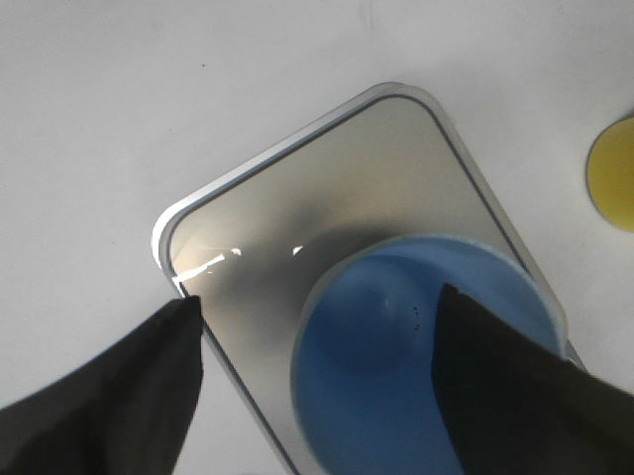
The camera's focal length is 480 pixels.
pixel x=489, y=78 z-depth = 0.254 metres
dist pixel x=191, y=182 to pixel x=49, y=25 = 0.100 metres
depth reading for pixel x=273, y=312 = 0.206 metres
closest to lens, pixel x=265, y=361 or pixel x=462, y=58 = pixel x=265, y=361
depth reading for pixel x=191, y=182 = 0.237 metres
pixel x=49, y=25 z distance from camera = 0.234 metres
pixel x=265, y=361 → pixel x=489, y=78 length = 0.180 metres
pixel x=185, y=263 z-depth = 0.203 metres
